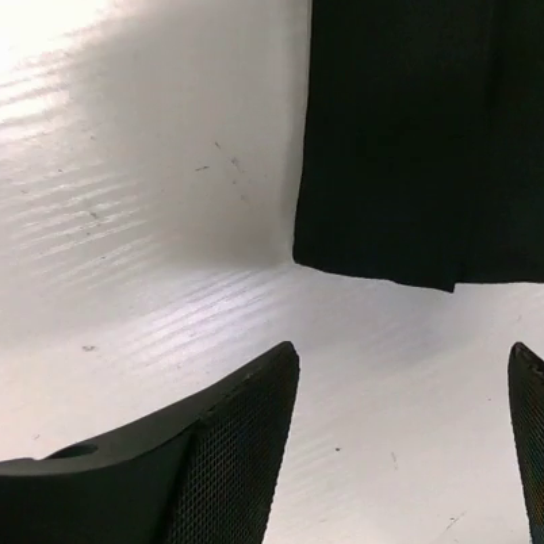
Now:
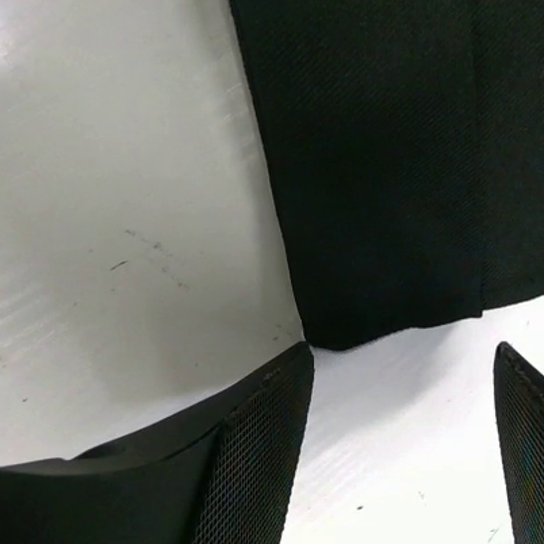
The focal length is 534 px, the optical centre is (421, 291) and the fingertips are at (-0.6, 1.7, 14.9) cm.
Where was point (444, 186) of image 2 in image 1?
[454, 165]
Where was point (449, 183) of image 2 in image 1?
[458, 164]
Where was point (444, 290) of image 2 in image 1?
[425, 254]
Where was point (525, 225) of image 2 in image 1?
[513, 217]
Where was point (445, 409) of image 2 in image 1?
[426, 386]
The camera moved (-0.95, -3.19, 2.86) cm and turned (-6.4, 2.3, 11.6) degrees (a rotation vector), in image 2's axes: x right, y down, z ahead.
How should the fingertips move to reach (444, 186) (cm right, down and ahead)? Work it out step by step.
Same point in image 1: (454, 165)
Lens distortion: small
Without the rotation = (454, 165) rotated by (6.4, -2.3, -11.6) degrees = (400, 98)
Parallax in y = 98 − 186 = -88 px
Pixels from centre = 98 − 291 = -193 px
Depth = (focal length × move down − pixels from centre × move ahead) ÷ parallax = (534 × (-3.19) − (-193) × 2.86) ÷ (-88) = (-1703.46 − (-551.98)) ÷ (-88) = -1151.48 ÷ (-88) = 13.1 cm
Right of the camera = (x − centre x) × depth ÷ focal length = (444 − 421) × 13.1 ÷ 534 = 0.6 cm
Down from the camera = (y − centre y) × depth ÷ focal length = (186 − 291) × 13.1 ÷ 534 = -2.6 cm
Offset = (right, down, depth) − fingertips = (0.6, -2.6, 13.1) − (-0.6, 1.7, 14.9) = (1.2, -4.3, -1.8) cm
Between the fingers? no
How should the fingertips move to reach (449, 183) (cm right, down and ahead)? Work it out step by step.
Same point in image 1: (458, 164)
Lens distortion: small
Without the rotation = (458, 164) rotated by (6.4, -2.3, -11.6) degrees = (404, 97)
Parallax in y = 97 − 183 = -86 px
Pixels from centre = 97 − 291 = -194 px
Depth = (focal length × move down − pixels from centre × move ahead) ÷ parallax = (534 × (-3.19) − (-194) × 2.86) ÷ (-86) = (-1703.46 − (-554.84)) ÷ (-86) = -1148.62 ÷ (-86) = 13.4 cm
Right of the camera = (x − centre x) × depth ÷ focal length = (449 − 421) × 13.4 ÷ 534 = 0.7 cm
Down from the camera = (y − centre y) × depth ÷ focal length = (183 − 291) × 13.4 ÷ 534 = -2.7 cm
Offset = (right, down, depth) − fingertips = (0.7, -2.7, 13.4) − (-0.6, 1.7, 14.9) = (1.3, -4.4, -1.5) cm
Between the fingers? no
